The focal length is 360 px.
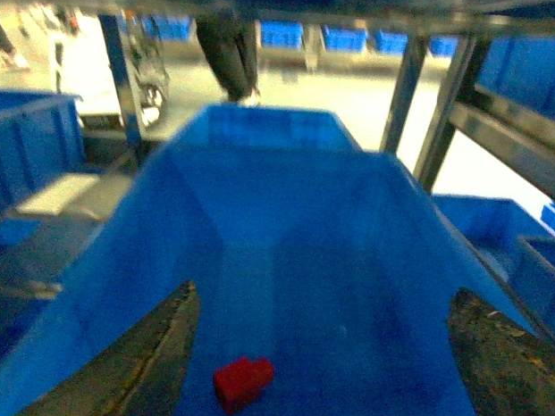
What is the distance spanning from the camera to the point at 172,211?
489mm

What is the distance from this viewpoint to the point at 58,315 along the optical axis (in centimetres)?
23.3

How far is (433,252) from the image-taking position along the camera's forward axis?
1.176 ft

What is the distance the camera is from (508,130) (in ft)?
2.201

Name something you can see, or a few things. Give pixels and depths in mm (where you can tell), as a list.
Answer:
- blue box [289,228]
- single red block [242,382]: 330 mm

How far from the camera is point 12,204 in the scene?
26.90 inches

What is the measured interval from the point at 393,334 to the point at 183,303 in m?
0.408

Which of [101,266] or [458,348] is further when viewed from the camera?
[101,266]

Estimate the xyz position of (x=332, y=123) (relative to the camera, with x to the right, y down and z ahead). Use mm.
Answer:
(129, -200, 855)

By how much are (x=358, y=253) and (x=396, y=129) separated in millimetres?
474

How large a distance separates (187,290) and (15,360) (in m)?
0.183

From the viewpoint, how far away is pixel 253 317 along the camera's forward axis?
45.4 centimetres

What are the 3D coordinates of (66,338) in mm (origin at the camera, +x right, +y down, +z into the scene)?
(-138, 86, 235)

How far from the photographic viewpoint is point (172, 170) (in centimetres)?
48.6

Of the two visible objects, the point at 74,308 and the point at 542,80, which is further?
the point at 542,80

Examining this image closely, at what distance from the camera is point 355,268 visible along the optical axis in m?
0.534

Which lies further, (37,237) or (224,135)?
(224,135)

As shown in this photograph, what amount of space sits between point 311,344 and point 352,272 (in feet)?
0.463
